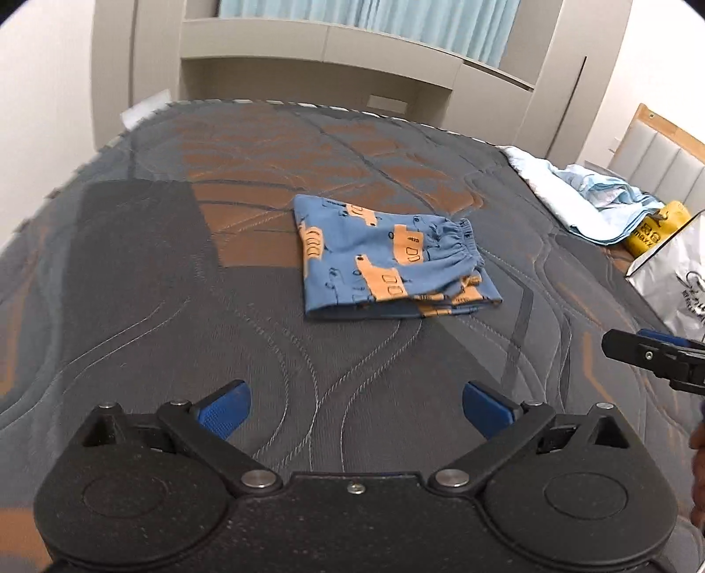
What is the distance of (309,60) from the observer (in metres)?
1.208

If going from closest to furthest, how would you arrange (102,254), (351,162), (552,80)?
(102,254), (351,162), (552,80)

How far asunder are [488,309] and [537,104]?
1.748m

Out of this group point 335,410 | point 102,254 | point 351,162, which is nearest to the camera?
point 335,410

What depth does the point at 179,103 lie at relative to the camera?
87.5 centimetres

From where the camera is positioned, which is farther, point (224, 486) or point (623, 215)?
point (623, 215)

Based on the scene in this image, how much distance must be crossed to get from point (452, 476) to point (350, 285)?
0.276 metres

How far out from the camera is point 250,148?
0.618m

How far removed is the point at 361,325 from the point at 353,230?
130mm

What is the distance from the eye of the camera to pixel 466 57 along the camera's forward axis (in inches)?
48.86

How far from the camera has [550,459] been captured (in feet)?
0.199

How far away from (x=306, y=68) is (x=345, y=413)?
1942 mm

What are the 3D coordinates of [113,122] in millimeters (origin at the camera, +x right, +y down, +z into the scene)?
(-1282, -969, 1168)

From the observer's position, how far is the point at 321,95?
66.23 inches

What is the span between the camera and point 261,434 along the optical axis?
235mm

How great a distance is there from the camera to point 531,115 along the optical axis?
144.7 centimetres

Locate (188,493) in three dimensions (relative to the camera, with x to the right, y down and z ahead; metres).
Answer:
(-0.033, 0.037, 0.051)

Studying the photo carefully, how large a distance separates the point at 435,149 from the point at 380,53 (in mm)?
817

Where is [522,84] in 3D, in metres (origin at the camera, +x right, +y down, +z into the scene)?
(0.912, -1.208, 1.320)

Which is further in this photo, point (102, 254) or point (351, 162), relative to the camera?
point (351, 162)

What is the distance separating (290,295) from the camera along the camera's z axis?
345mm

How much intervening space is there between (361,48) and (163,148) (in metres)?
1.144

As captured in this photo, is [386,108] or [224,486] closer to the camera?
[224,486]
